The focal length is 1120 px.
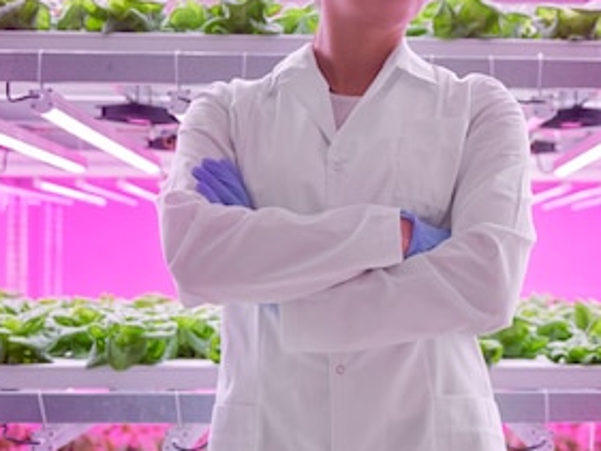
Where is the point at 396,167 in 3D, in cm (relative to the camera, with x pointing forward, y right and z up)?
(205, 18, 11)

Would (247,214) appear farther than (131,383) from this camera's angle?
No

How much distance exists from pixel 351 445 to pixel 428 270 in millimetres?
330

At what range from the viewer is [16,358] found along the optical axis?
9.64 feet

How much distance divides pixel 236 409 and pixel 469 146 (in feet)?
2.12

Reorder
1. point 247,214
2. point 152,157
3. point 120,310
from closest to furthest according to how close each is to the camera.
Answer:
point 247,214 → point 120,310 → point 152,157

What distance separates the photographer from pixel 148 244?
278 inches

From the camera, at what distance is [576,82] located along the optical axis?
9.02ft

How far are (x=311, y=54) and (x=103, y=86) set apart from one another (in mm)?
1168

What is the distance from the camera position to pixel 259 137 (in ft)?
6.98

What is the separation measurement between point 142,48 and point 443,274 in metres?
1.23

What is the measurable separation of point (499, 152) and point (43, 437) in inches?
53.0

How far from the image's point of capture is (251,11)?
2.86 m

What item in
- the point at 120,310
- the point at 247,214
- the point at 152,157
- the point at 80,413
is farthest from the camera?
the point at 152,157

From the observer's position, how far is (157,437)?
14.9ft

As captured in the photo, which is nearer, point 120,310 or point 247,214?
point 247,214

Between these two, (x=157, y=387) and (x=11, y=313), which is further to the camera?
(x=11, y=313)

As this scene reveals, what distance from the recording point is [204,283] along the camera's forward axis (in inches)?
75.6

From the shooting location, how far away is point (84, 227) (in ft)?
23.3

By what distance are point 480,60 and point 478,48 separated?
51mm

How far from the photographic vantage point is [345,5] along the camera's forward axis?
2.07 m

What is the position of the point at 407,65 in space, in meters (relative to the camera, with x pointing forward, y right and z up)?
(2.14, 0.20, 0.31)

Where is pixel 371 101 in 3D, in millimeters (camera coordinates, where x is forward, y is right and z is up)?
(2077, 131, 229)
